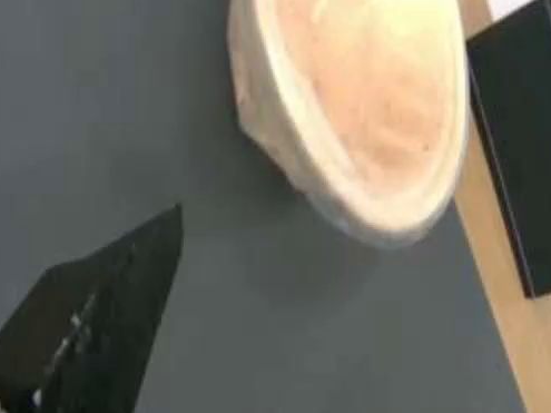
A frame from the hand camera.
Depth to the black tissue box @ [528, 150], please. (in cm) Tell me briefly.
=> The scene depth at the black tissue box @ [528, 150] is 47.2cm.
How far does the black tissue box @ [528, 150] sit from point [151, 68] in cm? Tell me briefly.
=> Point [151, 68] and the black tissue box @ [528, 150] are 36.5cm apart.
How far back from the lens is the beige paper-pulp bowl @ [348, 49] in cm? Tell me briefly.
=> The beige paper-pulp bowl @ [348, 49] sits 29.8cm from the camera.
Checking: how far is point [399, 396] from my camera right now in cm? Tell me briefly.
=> The picture puts point [399, 396] at a depth of 31.5cm.
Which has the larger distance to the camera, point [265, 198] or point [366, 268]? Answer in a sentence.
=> Comparing point [265, 198] with point [366, 268], the object at greater depth is point [366, 268].
